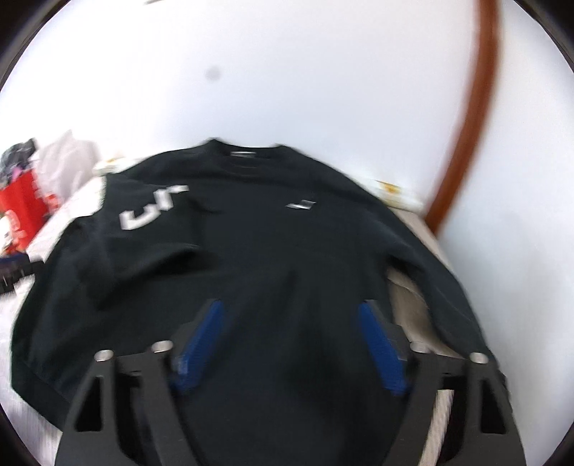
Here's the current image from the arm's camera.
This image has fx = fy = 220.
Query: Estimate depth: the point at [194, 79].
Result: 35.8 cm.
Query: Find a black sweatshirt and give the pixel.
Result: [273, 258]
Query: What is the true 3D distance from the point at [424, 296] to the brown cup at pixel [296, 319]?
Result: Can't see any brown cup.
